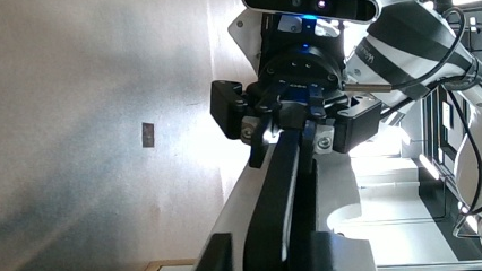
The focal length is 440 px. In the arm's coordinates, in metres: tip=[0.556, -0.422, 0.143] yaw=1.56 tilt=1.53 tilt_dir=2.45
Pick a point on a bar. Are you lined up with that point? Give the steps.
Bar: pixel (280, 189)
Spot straight below the gripper: (272, 257)
Error right in the picture ~ -0.012 m
Error up in the picture ~ 0.021 m
Picture right, in the arm's axes = (cos(yaw), sin(yaw)) = (cos(1.56), sin(1.56)) = (0.011, 1.000)
Picture up, in the arm's axes = (-sin(yaw), cos(yaw)) = (-1.000, 0.011)
Move = error right * picture right + error up * picture up = -0.012 * (0.011, 1.000) + 0.021 * (-1.000, 0.011) = (-0.021, -0.012) m
Goal = tip + move = (0.556, -0.422) + (-0.021, -0.012) = (0.535, -0.434) m
Length of the move = sqrt((-0.021)**2 + (-0.012)**2) = 0.024 m
Lined up (within 0.02 m)? 0.024 >= 0.02, so no
